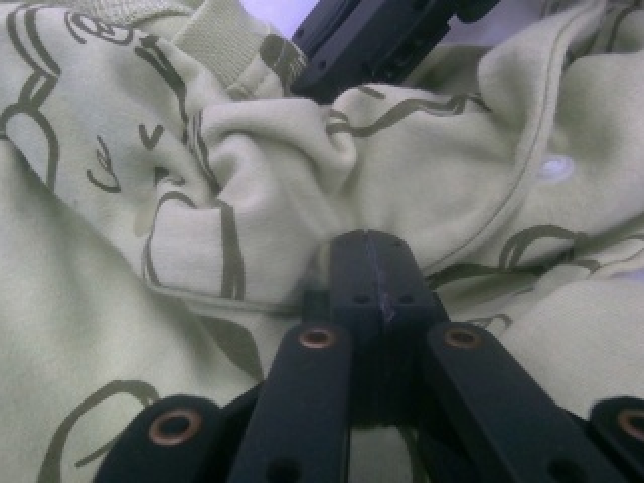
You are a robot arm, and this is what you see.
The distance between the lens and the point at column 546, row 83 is 11 centimetres.
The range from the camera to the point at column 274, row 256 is 10 centimetres.
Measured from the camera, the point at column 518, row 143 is 11 centimetres away.
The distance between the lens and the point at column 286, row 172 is 10 centimetres.
